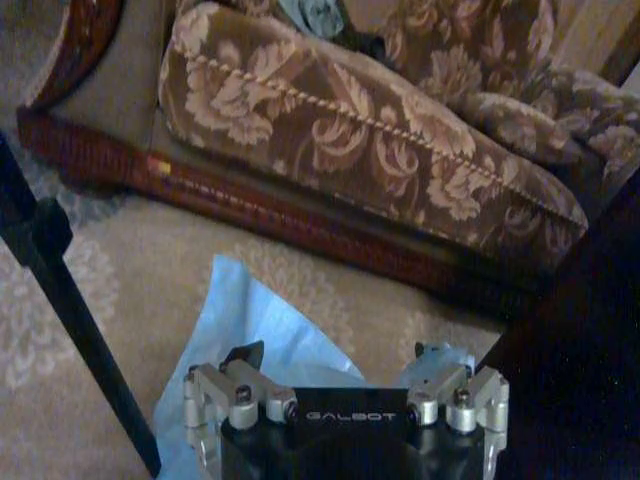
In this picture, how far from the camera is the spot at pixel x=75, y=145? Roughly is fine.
~31 in

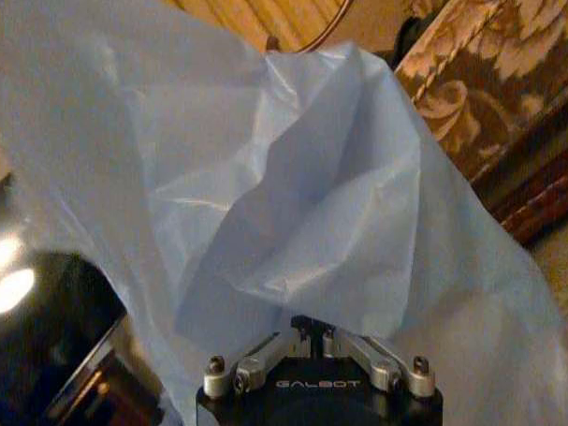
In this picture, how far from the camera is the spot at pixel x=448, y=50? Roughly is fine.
~22 in

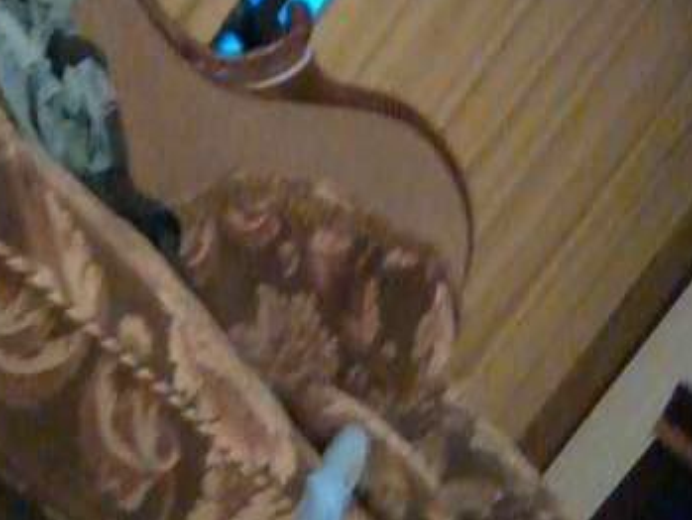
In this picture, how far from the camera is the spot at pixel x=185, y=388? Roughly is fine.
~31 in

